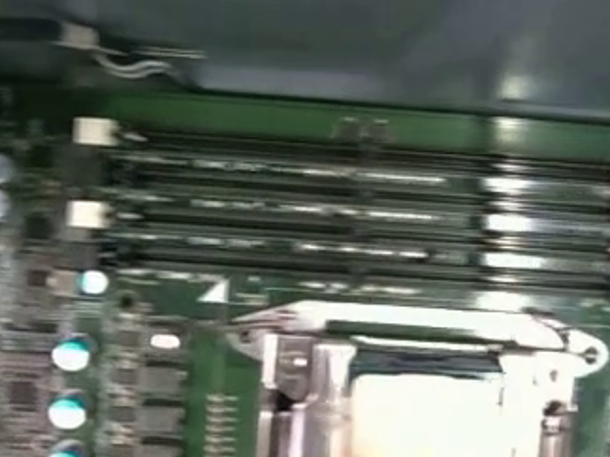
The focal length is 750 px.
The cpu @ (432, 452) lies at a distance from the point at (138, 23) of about 13 cm.
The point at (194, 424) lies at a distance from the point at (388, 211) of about 8 cm.
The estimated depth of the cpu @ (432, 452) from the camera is 20 cm.
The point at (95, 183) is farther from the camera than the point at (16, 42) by 3 cm.
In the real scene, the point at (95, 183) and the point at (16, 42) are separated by 4 cm, point to point.
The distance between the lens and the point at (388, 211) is 20 cm.
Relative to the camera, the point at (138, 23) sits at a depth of 15 cm.
